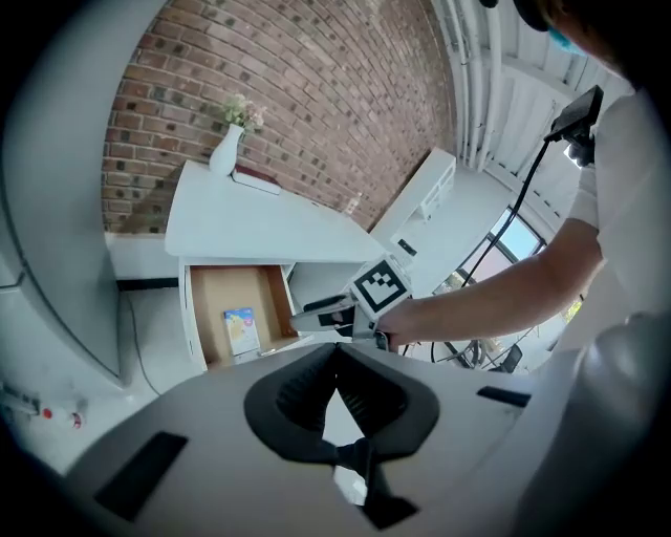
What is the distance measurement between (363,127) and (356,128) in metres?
0.058

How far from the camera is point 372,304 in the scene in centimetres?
19.7

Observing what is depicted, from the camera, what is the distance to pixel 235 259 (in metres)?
0.299

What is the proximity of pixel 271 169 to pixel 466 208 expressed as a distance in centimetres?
305.8

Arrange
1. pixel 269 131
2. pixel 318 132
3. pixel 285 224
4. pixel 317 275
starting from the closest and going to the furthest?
pixel 285 224 < pixel 269 131 < pixel 318 132 < pixel 317 275

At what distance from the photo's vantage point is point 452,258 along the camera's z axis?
7.901ft

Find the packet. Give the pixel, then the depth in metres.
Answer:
[240,329], 0.425 metres

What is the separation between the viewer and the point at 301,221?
0.654 m

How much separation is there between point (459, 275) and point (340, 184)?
270.0cm

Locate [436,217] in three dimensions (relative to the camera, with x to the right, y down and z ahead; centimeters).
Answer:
(181.5, -84.3, 252.3)

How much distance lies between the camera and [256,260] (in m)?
0.346

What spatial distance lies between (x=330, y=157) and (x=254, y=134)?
510 millimetres

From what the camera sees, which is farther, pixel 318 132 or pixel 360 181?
pixel 360 181

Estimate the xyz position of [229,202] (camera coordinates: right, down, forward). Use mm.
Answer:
(-332, -190, 418)

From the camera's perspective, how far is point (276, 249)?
0.393 m

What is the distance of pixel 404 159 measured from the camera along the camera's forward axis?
4.547ft

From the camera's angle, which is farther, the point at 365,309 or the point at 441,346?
the point at 441,346

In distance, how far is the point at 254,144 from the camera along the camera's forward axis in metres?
0.607
